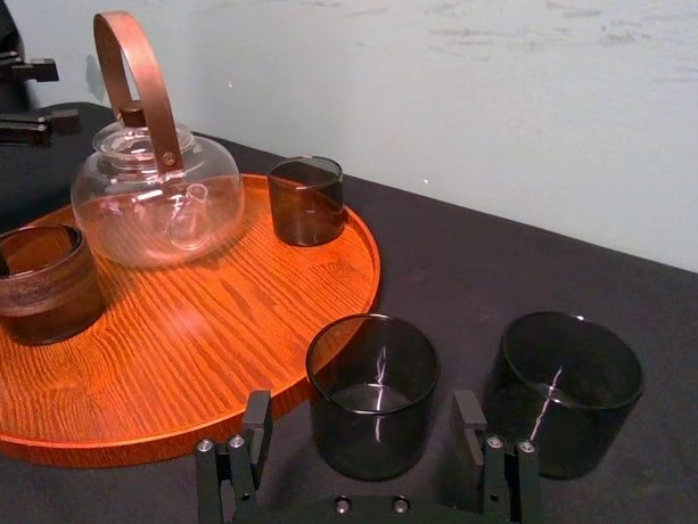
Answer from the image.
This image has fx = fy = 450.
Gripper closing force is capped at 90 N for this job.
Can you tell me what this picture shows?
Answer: A robot gripper is positioned near dark glass cups on a black surface, beside a round wooden tray holding a clear teapot and more cups.
Please give distance of pixel [557, 58] from the tray at [208, 320]. [inches] Answer in a sentence.
Answer: They're about 13.7 in apart.
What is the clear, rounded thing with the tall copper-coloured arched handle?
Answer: A glass teapot
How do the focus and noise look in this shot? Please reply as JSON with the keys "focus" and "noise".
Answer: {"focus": "slightly soft", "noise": "some visible grain"}
What's the distance to the tray at [208, 320] from the camera position, in inches? Tell me briefly.
Answer: About 12.8 in from the camera.
For this image, determine the depth of pixel [557, 58]. [inches] Answer in a sentence.
Answer: The depth is 14.6 in.
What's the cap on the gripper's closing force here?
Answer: The closing force is capped at 90 N.
